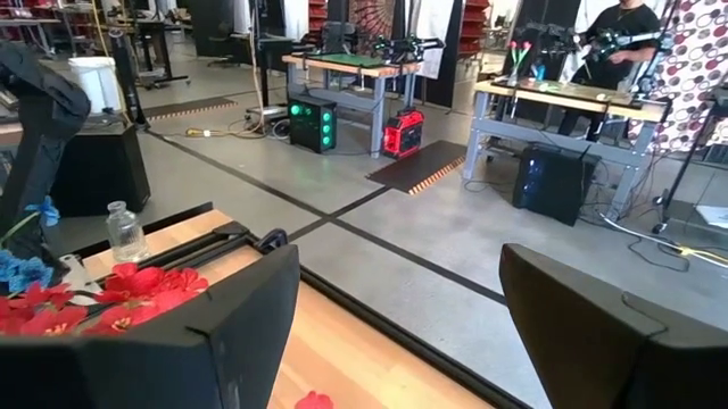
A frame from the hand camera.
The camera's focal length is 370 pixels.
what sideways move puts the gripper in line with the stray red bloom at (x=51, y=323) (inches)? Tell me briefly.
Roughly 7.8in to the left.
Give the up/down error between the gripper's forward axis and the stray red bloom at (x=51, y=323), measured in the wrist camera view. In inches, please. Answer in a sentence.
You need 3.6in down.
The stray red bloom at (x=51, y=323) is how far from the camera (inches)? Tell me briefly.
About 8.7in from the camera.
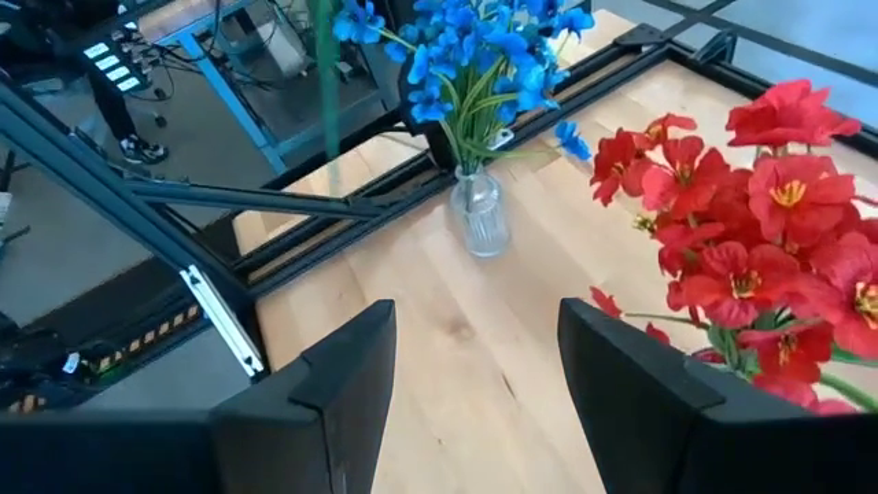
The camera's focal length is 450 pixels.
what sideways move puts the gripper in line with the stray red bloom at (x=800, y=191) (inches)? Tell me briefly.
Roughly 4.9in to the right.
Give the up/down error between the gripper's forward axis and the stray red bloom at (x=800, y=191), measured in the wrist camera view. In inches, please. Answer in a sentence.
You need 0.7in up.
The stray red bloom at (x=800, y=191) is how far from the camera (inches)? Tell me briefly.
About 6.4in from the camera.
